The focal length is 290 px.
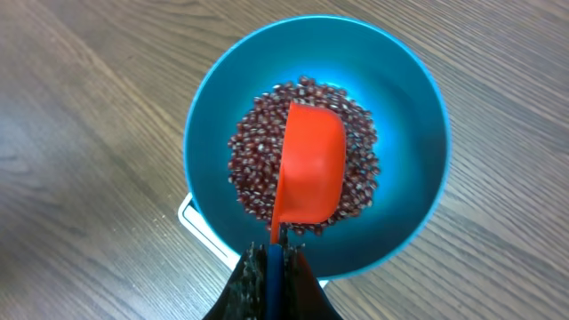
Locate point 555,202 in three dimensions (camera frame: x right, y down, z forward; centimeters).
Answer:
(22.6, 3.6, 23.7)

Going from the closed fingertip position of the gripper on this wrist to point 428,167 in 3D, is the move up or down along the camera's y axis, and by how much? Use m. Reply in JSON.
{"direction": "up", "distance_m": 0.029}

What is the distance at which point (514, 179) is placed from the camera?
0.244 m

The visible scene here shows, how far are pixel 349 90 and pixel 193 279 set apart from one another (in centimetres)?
23.8

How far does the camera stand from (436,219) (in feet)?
0.831

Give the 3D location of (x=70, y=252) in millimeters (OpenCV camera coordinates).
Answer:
(-242, 107, 326)

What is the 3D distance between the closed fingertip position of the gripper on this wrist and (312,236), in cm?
13.6

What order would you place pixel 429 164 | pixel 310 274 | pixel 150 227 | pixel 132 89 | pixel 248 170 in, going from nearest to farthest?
pixel 310 274, pixel 429 164, pixel 248 170, pixel 150 227, pixel 132 89

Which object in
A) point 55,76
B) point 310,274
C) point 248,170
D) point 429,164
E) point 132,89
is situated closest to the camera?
point 310,274

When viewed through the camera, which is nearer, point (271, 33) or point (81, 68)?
point (271, 33)

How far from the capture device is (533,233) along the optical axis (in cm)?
23.7

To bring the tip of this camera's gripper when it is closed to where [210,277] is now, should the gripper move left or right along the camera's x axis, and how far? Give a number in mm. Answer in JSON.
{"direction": "left", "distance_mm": 72}

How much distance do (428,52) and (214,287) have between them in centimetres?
30.8

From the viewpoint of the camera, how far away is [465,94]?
0.260m

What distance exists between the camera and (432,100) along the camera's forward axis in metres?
0.170

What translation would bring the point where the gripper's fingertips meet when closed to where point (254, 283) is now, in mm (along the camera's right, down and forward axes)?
(-6, -6, -27)

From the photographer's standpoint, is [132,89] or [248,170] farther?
[132,89]

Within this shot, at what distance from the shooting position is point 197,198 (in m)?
0.193

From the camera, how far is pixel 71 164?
339 mm

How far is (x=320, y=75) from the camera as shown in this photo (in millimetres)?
239

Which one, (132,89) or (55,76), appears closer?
(132,89)

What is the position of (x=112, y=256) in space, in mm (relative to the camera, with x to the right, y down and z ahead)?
(-187, 108, 314)

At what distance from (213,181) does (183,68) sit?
0.554 feet

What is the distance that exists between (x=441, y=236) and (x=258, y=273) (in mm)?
233

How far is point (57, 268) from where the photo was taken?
32.8cm

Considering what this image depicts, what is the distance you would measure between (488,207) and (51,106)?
0.489 m

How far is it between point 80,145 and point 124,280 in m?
0.165
